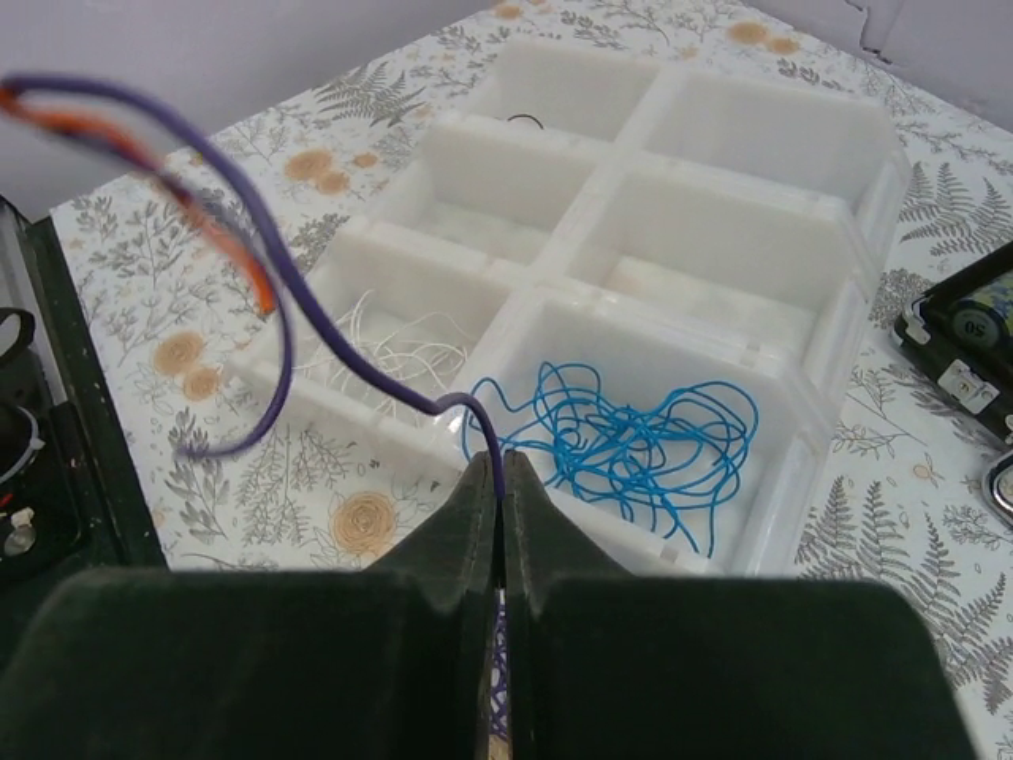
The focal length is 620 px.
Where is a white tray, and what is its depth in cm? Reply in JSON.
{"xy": [690, 225], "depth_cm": 41.4}
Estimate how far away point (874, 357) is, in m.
0.40
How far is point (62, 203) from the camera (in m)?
0.59
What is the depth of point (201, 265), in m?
0.52
